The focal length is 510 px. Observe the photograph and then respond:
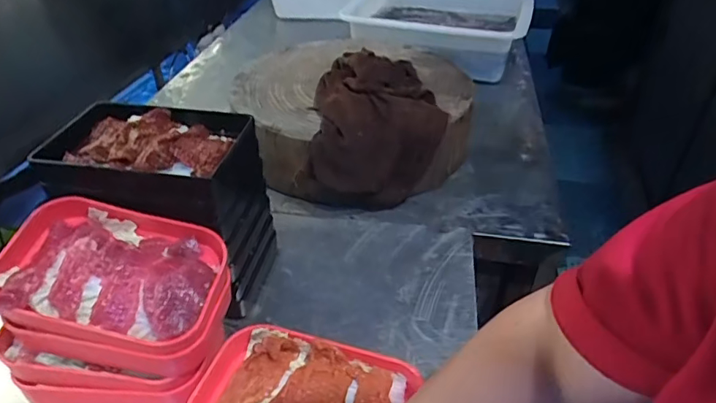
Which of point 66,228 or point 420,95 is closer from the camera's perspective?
point 66,228

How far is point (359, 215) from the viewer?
742 mm

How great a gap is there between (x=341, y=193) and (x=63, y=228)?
0.359 meters

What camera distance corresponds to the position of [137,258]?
0.469 metres

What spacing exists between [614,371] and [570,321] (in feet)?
0.107

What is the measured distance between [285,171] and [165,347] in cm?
35.9

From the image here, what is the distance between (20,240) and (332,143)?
374mm

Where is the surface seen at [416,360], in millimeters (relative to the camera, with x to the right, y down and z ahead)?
(61, 167, 542)

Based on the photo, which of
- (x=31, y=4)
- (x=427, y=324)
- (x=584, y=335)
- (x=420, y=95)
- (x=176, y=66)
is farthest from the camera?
(x=176, y=66)

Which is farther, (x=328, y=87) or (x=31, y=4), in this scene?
(x=31, y=4)

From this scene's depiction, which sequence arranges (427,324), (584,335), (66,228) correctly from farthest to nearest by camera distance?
(427,324), (66,228), (584,335)

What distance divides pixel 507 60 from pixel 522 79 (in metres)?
0.094

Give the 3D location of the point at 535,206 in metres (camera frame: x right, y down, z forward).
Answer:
(0.260, 0.007, 0.755)

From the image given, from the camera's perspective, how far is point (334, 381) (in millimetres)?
453

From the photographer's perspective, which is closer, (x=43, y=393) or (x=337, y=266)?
(x=43, y=393)

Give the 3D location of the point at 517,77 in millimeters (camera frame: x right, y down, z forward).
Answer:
(341, -266, 1097)

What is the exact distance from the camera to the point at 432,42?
3.113ft

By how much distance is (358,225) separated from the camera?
710 mm

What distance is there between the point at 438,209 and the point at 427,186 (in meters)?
0.042

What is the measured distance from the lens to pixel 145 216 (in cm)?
49.6

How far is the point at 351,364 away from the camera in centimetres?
46.8

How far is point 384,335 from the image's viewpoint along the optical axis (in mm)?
563

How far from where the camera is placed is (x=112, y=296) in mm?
441
